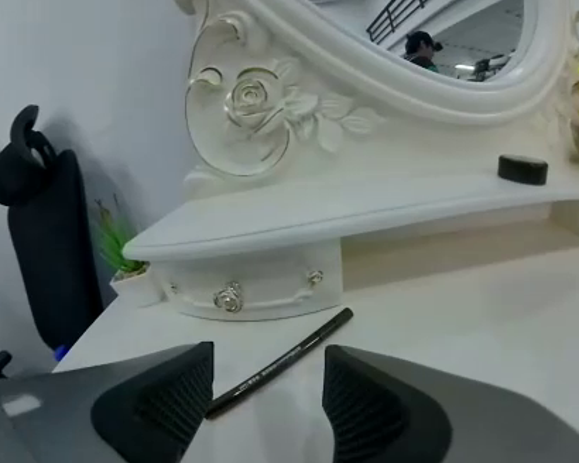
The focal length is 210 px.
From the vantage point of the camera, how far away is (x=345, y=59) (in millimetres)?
179

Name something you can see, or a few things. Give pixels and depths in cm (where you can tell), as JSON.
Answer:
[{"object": "white vanity table", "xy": [502, 311]}, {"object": "thin black makeup pencil", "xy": [283, 367], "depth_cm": 13.3}]

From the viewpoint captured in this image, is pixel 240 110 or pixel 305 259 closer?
pixel 305 259

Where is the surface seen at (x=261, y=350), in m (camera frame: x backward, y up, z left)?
(-0.152, -0.093, 0.021)

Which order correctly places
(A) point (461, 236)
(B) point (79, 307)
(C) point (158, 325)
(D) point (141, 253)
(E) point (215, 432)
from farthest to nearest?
1. (B) point (79, 307)
2. (A) point (461, 236)
3. (C) point (158, 325)
4. (D) point (141, 253)
5. (E) point (215, 432)

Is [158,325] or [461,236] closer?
[158,325]

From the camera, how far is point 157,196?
14.05 inches

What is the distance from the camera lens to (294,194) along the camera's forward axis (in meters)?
0.20

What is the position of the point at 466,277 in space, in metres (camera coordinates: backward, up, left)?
(-0.179, -0.043, -0.178)

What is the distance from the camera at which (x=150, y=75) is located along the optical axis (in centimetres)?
26.7

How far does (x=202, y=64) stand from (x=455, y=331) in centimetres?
35.0

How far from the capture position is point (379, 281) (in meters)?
0.20

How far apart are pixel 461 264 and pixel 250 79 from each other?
29.2 cm

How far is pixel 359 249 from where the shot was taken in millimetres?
258

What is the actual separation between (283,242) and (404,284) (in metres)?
0.14

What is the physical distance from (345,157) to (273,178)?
0.279 ft

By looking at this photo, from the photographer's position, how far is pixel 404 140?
0.22 meters

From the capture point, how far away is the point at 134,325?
0.19 metres
